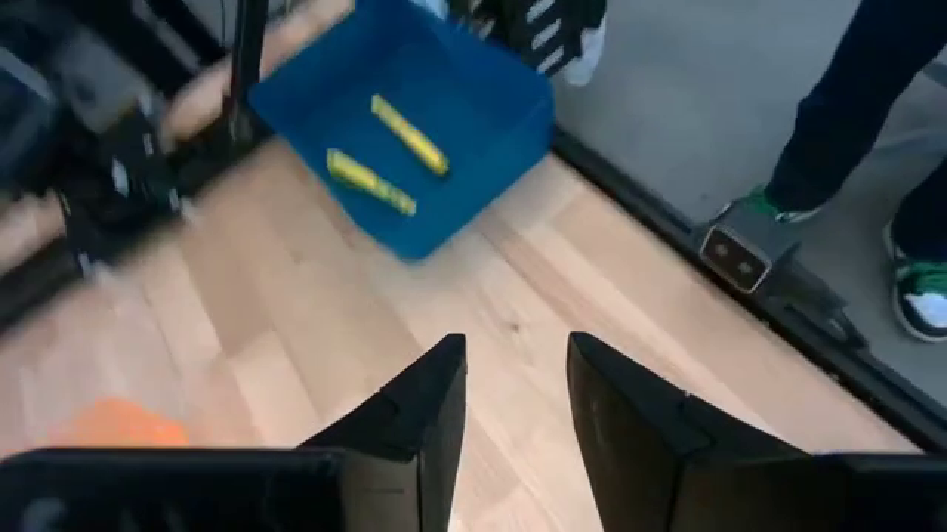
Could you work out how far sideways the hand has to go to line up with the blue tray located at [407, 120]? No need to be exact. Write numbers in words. Eight centimetres to the left.
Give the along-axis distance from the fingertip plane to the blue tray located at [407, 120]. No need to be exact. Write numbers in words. Forty-one centimetres.
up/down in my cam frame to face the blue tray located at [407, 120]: Up.
